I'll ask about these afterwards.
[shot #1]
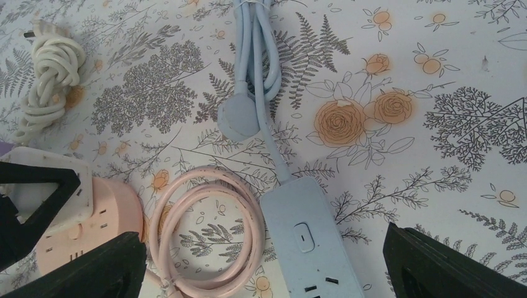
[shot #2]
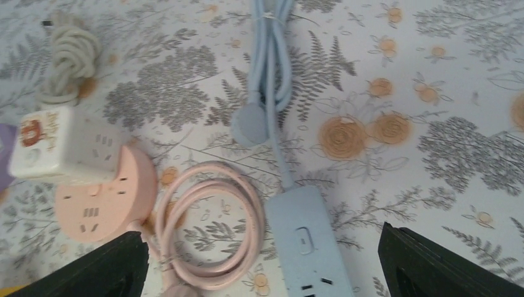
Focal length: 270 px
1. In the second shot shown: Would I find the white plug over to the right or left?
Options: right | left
left
